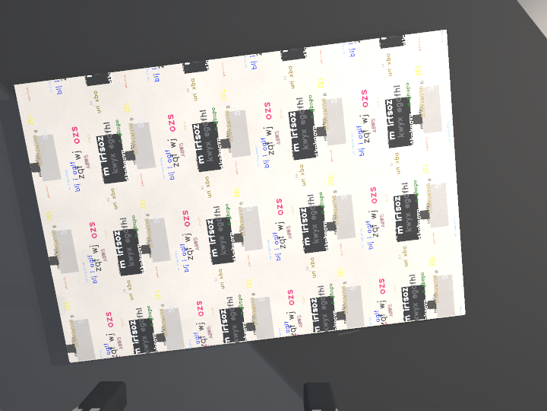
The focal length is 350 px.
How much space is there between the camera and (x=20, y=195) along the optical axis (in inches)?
8.06

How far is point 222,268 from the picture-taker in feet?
0.642

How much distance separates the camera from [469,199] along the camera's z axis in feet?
0.669

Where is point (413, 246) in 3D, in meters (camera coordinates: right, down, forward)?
(0.078, 0.023, 0.195)

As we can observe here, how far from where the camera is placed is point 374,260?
19.6 centimetres

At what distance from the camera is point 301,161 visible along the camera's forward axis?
19.0cm

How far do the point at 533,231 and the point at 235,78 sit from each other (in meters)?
0.193

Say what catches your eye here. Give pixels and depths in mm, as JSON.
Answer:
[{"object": "book", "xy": [248, 195], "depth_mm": 191}]

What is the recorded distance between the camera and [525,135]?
7.87 inches

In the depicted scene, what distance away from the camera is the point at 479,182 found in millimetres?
203

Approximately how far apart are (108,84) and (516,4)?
8.90 inches

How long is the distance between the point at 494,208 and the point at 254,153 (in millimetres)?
144

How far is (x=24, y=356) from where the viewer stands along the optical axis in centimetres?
21.6

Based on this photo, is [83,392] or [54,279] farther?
[83,392]

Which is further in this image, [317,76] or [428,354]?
[428,354]

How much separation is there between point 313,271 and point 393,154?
7.8 cm

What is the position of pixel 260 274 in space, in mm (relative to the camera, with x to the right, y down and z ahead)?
(-7, 39, 196)
